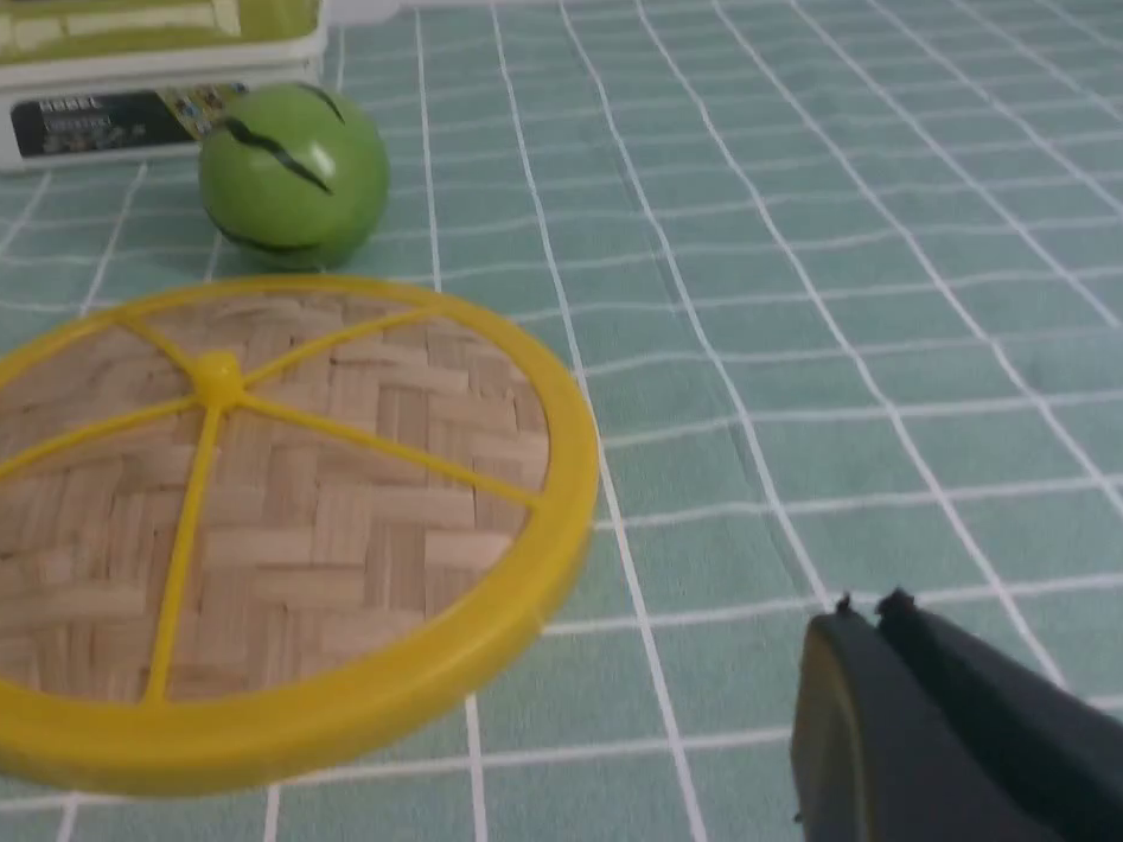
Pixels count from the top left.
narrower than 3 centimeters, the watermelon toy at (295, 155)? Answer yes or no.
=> No.
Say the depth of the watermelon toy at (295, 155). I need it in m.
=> 0.410
